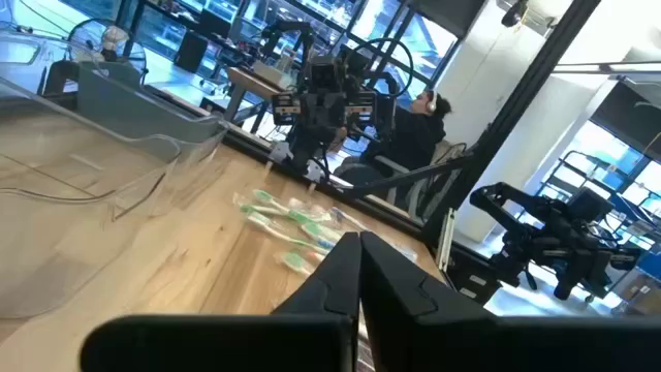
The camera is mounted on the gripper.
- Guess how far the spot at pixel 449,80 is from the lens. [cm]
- roughly 435.2 cm
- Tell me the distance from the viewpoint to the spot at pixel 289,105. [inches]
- roughly 23.4 in
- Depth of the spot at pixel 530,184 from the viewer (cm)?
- roughly 433.8 cm
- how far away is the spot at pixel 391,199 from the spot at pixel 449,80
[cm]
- roughly 403.2 cm
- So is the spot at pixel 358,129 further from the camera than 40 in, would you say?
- no
